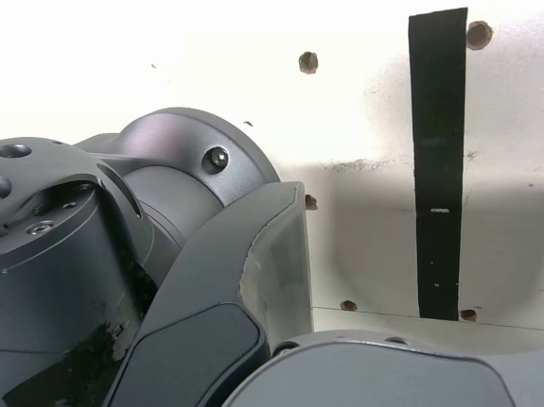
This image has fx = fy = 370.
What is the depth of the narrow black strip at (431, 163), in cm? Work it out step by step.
Actual size ≈ 1.9 cm
Edge pixels: (414, 163), (462, 164)
Apparent size = √((462 − 414)² + (164 − 163)²) = 48 px
Depth = focal length × actual size / apparent size = 370 × 1.9 / 48 = 14.6 cm
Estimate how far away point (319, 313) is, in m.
0.227
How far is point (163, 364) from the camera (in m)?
0.065
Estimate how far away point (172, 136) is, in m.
0.172
